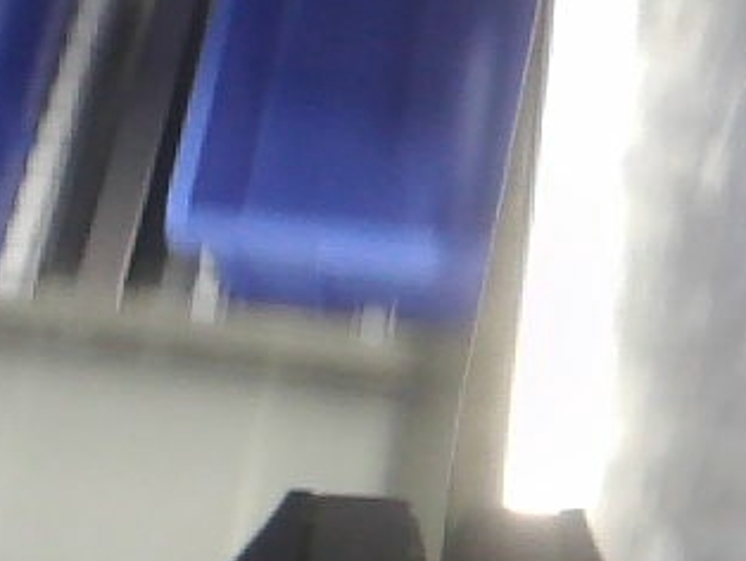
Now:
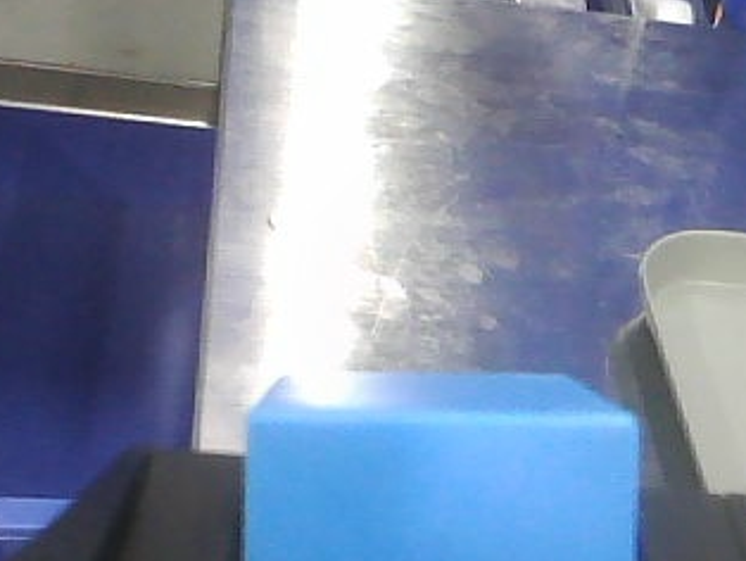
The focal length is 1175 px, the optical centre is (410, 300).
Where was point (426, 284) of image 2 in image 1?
[742, 160]
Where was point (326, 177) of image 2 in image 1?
[653, 24]
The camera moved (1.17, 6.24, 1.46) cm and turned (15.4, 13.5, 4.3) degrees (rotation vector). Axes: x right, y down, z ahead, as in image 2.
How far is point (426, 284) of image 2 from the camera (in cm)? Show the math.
Match in image 1: (742, 160)
Lens distortion: small
Corrected for the turn = (742, 160) rotated by (-15.4, -13.5, -4.3) degrees = (457, 465)
Disparity in y = 465 − 284 = 181 px
Pixels from centre = 465 − 300 = 165 px
Depth = (focal length × move down − pixels from centre × move ahead) ÷ disparity = (1175 × 6.24 − 165 × 1.46) ÷ 181 = (7332 − 240.9) ÷ 181 = 7091.1 ÷ 181 = 39.2 cm
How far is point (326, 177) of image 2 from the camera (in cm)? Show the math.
Match in image 1: (653, 24)
Lens distortion: small
Corrected for the turn = (653, 24) rotated by (-15.4, -13.5, -4.3) degrees = (360, 342)
Disparity in y = 342 − 177 = 165 px
Pixels from centre = 342 − 300 = 42 px
Depth = (focal length × move down − pixels from centre × move ahead) ÷ disparity = (1175 × 6.24 − 42 × 1.46) ÷ 165 = (7332 − 61.32) ÷ 165 = 7270.68 ÷ 165 = 44.1 cm
